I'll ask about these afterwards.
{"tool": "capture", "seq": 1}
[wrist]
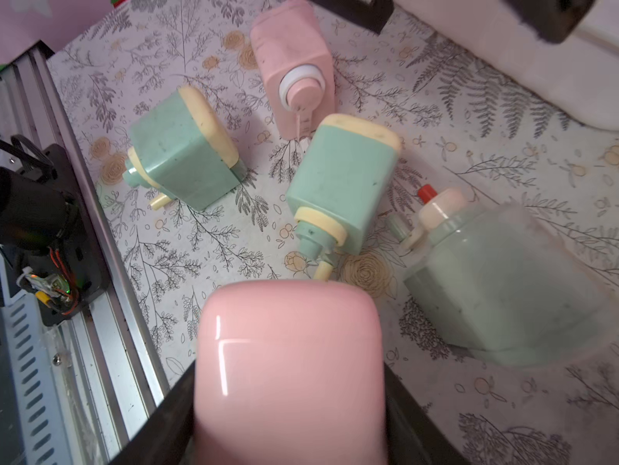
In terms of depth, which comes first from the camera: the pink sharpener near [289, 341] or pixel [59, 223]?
That would be the pink sharpener near [289, 341].
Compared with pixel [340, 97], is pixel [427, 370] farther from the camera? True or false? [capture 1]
false
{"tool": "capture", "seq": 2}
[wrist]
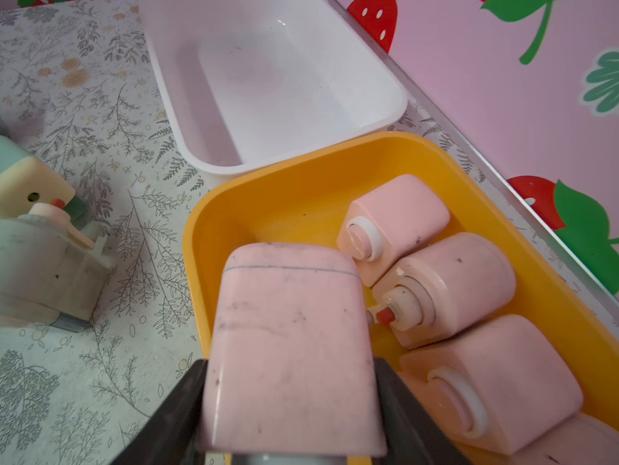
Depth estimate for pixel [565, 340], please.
Its depth is about 210 millimeters.
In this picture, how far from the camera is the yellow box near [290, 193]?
That's 257 millimeters.
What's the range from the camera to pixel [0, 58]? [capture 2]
361 millimeters, roughly.
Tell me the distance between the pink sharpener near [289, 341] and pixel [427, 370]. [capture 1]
My estimate is 164 millimeters.
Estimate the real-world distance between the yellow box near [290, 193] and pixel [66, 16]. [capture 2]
Approximately 567 millimeters.
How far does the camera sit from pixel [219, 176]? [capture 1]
219 millimeters from the camera.
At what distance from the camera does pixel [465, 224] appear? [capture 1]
137 millimeters, roughly.
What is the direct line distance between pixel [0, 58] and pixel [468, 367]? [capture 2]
About 702 millimeters.
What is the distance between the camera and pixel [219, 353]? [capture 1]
Depth: 67 millimeters.
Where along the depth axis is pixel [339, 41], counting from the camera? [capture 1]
Pixel [339, 41] sits about 288 millimeters away.
